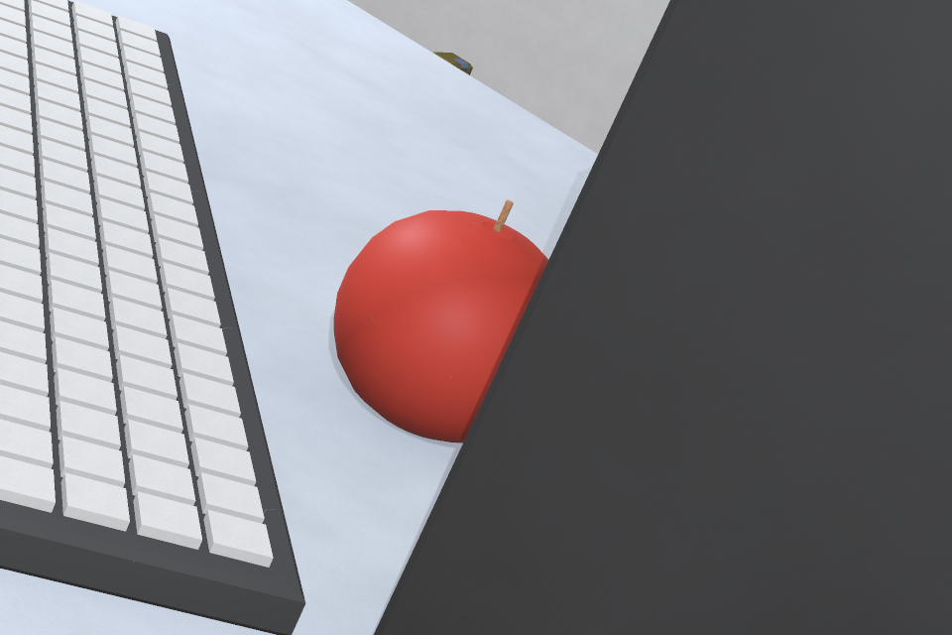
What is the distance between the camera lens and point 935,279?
17.87 inches

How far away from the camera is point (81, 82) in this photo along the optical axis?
814 millimetres

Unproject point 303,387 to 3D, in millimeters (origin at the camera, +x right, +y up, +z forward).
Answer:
(-55, -22, 686)

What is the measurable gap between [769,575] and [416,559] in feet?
0.285

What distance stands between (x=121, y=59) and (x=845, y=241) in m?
0.466

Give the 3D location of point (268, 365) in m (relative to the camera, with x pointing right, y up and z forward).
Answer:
(-0.067, -0.015, 0.690)

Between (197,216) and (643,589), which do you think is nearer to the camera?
(643,589)

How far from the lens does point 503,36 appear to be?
4.215 metres

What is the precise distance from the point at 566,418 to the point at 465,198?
1.455 ft

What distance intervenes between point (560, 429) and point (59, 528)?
125 millimetres

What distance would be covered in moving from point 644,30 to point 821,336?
3.668 m

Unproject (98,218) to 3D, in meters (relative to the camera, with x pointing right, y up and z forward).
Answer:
(-0.123, 0.032, 0.702)

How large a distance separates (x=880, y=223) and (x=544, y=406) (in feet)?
0.293

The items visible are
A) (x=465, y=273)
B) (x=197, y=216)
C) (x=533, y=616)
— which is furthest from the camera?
(x=197, y=216)

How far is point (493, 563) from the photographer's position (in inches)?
19.96

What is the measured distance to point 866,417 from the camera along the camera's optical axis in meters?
0.465

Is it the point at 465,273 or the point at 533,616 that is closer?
the point at 533,616

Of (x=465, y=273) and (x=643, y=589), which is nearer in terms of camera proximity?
(x=643, y=589)

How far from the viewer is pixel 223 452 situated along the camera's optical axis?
584 millimetres

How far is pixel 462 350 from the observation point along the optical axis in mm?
649

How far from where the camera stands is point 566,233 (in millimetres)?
489

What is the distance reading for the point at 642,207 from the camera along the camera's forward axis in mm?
477

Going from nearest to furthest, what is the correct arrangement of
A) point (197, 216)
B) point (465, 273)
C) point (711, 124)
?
point (711, 124) < point (465, 273) < point (197, 216)
